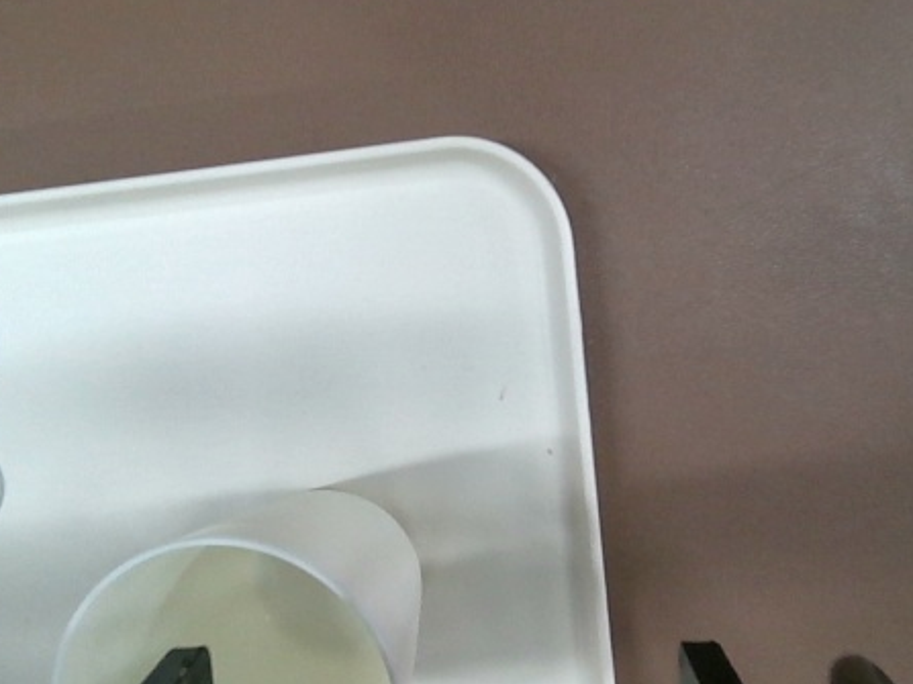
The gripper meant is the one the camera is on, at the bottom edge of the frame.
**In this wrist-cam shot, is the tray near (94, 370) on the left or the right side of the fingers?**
Left.

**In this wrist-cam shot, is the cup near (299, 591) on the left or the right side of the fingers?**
Left.

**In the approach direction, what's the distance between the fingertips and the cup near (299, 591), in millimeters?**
83mm.

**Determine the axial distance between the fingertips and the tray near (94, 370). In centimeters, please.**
9.1cm.

